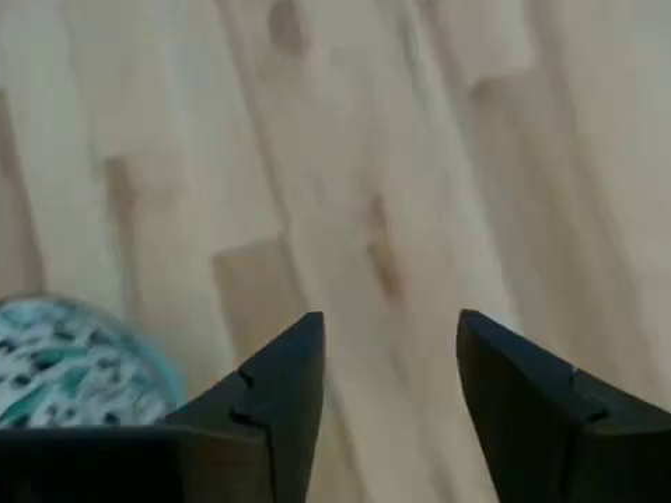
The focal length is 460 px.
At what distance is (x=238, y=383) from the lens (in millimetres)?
69

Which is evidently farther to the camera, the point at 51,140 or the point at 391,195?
the point at 51,140

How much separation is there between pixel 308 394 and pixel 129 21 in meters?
0.231

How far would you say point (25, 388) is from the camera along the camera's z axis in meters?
0.212

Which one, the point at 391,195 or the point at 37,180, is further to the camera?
the point at 37,180

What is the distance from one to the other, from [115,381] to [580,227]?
0.226 meters

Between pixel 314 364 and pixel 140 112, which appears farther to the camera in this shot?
pixel 140 112

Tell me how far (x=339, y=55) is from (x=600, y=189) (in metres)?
0.135

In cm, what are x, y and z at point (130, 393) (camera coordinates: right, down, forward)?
(-9.7, 6.7, 21.9)

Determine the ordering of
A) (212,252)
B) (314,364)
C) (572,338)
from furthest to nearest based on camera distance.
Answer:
1. (212,252)
2. (572,338)
3. (314,364)

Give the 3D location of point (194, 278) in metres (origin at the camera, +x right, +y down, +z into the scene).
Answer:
(-0.068, 0.013, 0.222)

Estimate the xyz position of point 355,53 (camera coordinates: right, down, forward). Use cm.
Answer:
(0.9, -9.4, 21.6)

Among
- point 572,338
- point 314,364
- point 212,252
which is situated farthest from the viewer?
point 212,252

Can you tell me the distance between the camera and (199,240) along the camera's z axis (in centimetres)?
22.3

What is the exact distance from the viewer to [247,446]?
5.1 centimetres

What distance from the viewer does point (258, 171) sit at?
22.0cm

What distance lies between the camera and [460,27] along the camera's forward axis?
210mm

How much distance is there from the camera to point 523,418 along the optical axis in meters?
0.071

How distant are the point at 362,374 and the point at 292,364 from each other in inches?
5.48

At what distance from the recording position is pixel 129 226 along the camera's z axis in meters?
0.228

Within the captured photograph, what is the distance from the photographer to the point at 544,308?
0.198 meters

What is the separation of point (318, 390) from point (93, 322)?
162 mm

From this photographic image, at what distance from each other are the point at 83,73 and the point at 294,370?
0.231 m
